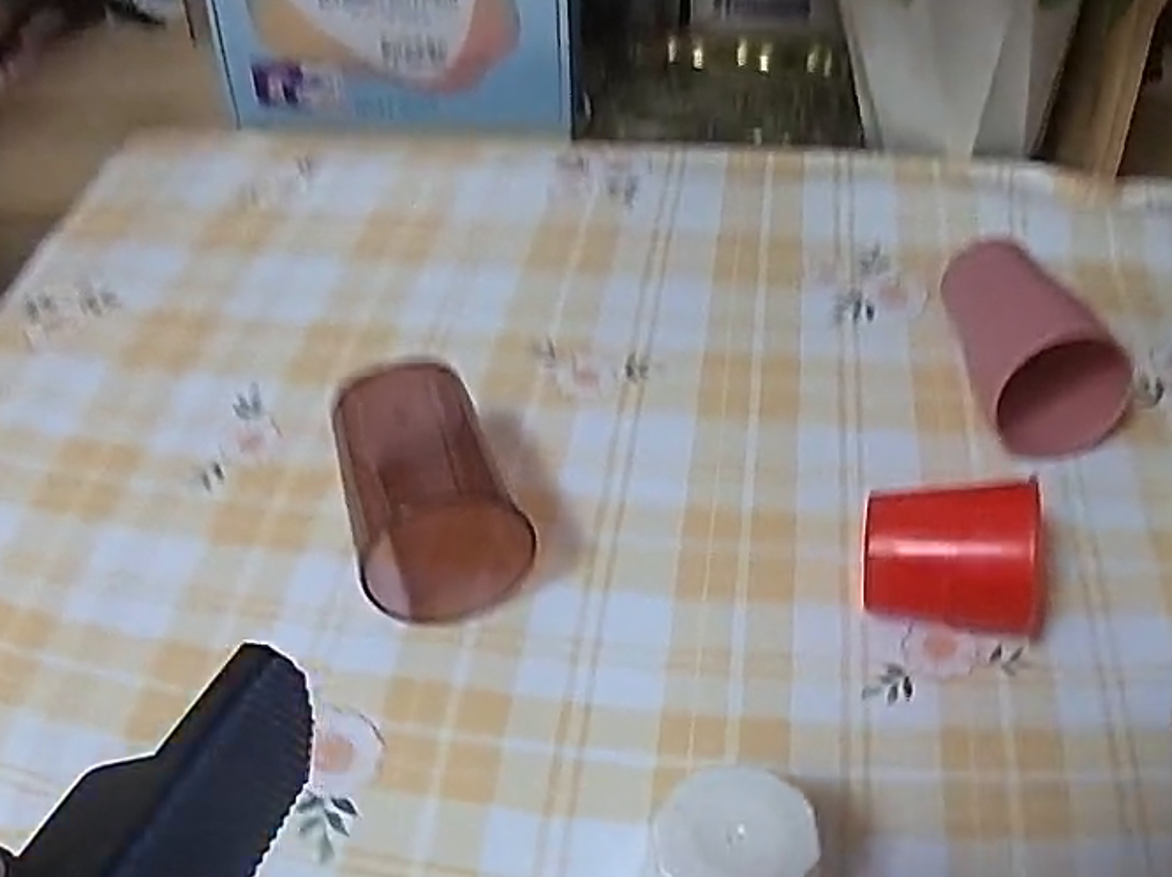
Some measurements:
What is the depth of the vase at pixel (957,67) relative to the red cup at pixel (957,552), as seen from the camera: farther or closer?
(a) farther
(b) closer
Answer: (a)
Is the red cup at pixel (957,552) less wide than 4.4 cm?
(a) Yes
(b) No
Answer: (b)
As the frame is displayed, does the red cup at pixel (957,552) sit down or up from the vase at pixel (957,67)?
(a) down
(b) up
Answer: (a)
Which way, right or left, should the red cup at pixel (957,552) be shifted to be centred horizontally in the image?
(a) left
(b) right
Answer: (a)
